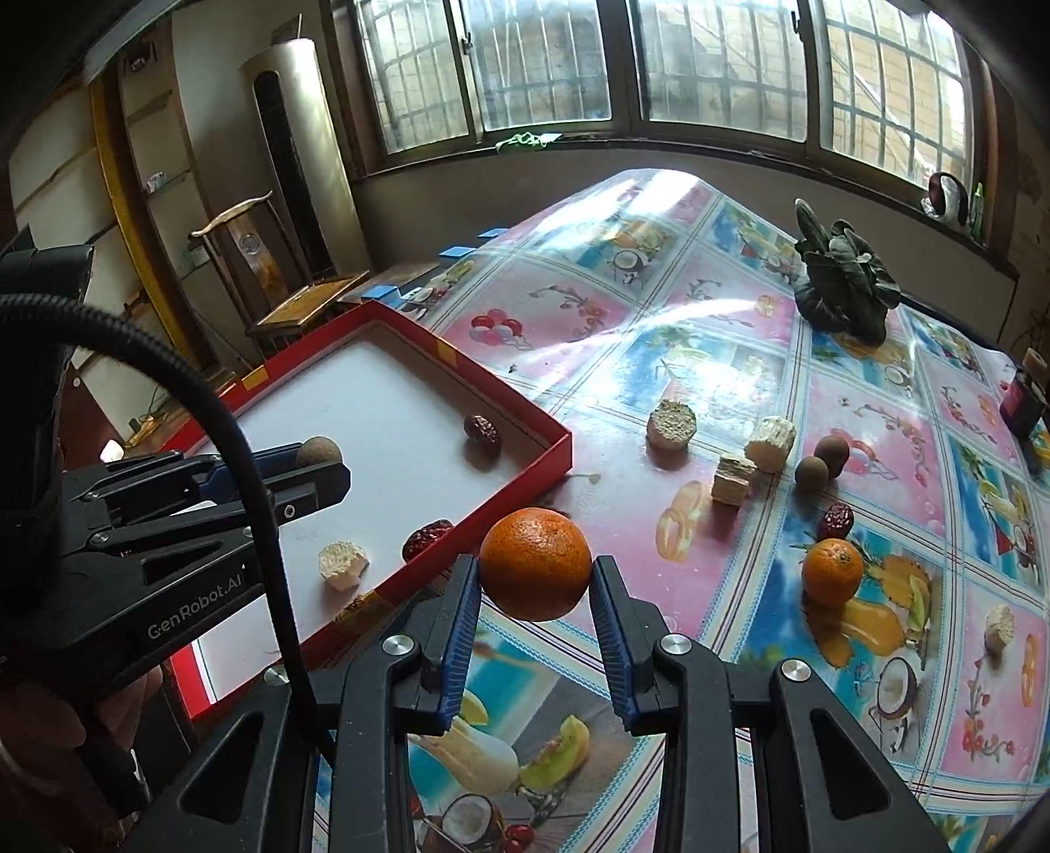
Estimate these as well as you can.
Question: in camera coordinates (x right, y down, z forward), what is the position of the date? use cm.
Answer: (16.2, 2.8, 16.7)

